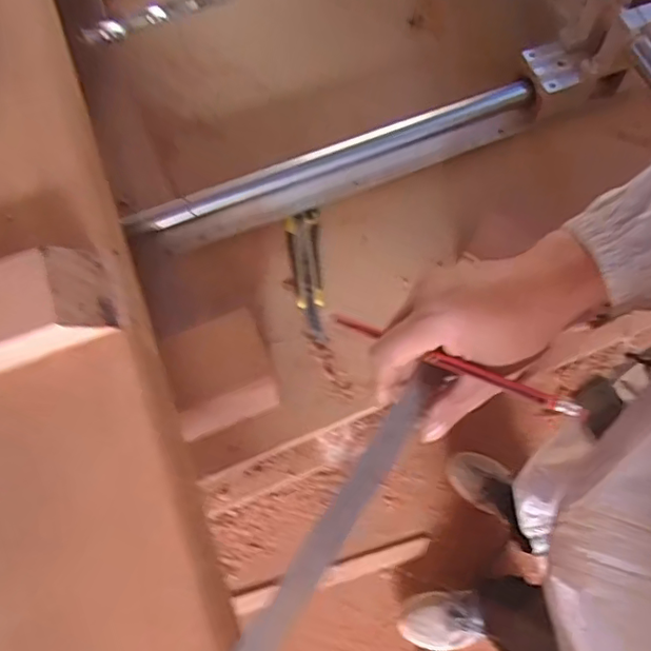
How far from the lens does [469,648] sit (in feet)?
4.179

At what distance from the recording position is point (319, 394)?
0.686m

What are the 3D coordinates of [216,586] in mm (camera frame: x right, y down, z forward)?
(-80, 192, 443)

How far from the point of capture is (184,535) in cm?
45.1

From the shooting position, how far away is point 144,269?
0.701 m

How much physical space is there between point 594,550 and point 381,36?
0.780 meters

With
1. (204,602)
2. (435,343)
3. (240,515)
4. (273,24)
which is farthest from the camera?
(240,515)

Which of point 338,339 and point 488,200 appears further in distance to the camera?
point 488,200

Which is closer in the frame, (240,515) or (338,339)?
(338,339)

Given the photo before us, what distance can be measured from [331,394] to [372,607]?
2.820 feet

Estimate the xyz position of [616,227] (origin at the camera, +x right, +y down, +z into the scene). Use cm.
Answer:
(17.9, -6.1, 37.1)

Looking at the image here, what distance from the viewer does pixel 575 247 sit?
1.245 ft

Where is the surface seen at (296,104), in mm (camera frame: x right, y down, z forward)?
(-42, -320, 873)

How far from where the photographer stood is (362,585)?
135.5 cm

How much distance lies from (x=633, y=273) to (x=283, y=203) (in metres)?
0.455

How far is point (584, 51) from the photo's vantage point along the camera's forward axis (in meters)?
0.765

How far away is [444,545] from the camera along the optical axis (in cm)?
137.3

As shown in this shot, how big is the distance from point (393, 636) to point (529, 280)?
1.182m

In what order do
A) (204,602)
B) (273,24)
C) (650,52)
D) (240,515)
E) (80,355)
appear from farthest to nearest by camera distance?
(240,515) > (273,24) > (650,52) > (80,355) > (204,602)

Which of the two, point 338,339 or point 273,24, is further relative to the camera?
point 273,24

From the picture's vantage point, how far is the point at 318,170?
726mm

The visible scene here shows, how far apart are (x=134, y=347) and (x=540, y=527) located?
0.378 metres

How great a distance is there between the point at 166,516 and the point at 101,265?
0.217 m
